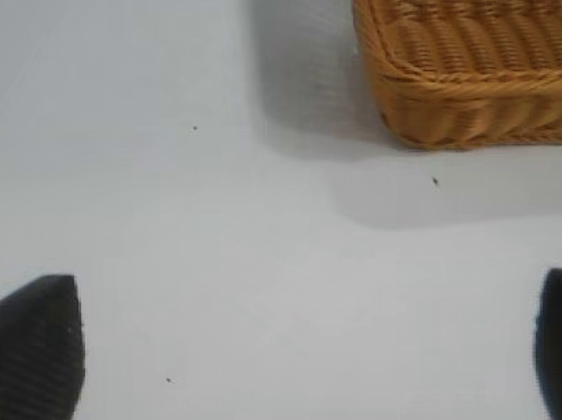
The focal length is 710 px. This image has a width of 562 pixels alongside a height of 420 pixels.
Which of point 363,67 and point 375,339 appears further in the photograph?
point 363,67

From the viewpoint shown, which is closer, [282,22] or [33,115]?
[33,115]

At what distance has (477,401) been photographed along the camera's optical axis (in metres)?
0.376

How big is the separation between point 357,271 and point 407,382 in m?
0.071

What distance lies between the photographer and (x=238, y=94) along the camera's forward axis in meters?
0.506

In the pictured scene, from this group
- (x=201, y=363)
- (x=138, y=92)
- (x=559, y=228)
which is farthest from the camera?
(x=138, y=92)

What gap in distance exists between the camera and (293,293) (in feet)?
1.347

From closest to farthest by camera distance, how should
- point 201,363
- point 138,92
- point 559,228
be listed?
point 201,363 < point 559,228 < point 138,92

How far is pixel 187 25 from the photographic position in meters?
0.550

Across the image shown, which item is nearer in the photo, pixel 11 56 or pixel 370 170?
pixel 370 170

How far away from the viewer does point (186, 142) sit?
0.476 metres

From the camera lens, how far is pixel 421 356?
0.390 m

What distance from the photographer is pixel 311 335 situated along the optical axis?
39.5 centimetres

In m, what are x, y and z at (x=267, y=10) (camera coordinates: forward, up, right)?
(0.565, 0.161, -0.011)

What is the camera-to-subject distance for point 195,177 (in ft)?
1.503

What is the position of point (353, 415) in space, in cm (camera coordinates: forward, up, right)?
(37.0, -10.5, 3.8)

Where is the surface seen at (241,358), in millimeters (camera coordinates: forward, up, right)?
(388, -80, -21)

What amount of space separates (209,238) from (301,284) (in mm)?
63

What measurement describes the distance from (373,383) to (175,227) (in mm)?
150

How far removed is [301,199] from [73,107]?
6.78 inches

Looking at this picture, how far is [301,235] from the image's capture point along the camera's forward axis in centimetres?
43.4

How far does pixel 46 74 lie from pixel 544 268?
0.359 metres

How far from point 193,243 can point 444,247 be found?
152 millimetres
